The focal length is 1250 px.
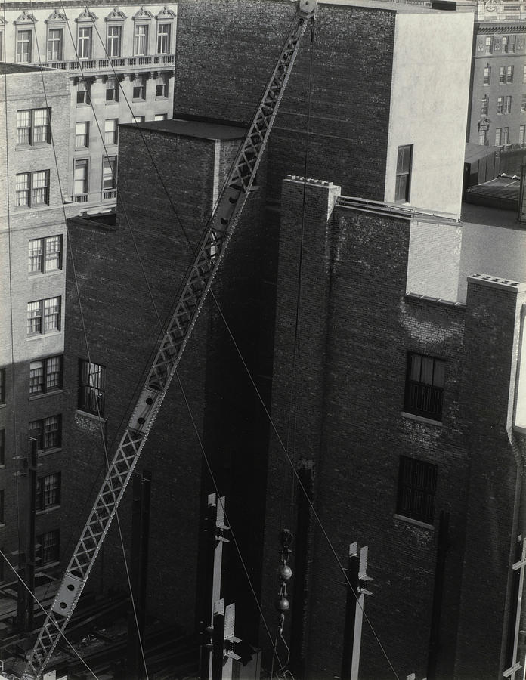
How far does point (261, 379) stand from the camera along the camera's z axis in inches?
1757

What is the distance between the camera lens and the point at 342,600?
4025cm

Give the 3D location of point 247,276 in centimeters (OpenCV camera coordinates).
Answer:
(-55, -226, 4419)

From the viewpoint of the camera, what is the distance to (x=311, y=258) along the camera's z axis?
3925 centimetres

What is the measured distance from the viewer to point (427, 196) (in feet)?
142

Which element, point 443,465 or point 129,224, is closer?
point 443,465

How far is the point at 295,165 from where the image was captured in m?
42.6

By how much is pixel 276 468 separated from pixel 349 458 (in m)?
2.70

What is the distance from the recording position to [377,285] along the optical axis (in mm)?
38094

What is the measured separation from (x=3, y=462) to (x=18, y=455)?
2.30 feet

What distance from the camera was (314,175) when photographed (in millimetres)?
42156

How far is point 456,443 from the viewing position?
3703cm

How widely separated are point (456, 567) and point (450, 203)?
538 inches

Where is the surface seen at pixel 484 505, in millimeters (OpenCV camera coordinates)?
(6346, 4746, 35781)

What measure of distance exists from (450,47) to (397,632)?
63.8ft

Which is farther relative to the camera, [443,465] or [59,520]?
[59,520]

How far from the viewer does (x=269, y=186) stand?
4359 cm

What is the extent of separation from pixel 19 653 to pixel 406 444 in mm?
17847

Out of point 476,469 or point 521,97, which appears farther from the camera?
point 521,97

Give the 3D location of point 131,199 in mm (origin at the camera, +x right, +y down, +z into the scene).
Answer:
(-4610, -4929, 43969)

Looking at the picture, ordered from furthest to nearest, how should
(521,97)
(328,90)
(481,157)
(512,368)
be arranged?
(521,97) → (481,157) → (328,90) → (512,368)

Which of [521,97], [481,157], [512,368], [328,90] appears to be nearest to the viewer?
[512,368]

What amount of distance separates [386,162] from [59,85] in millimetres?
20637
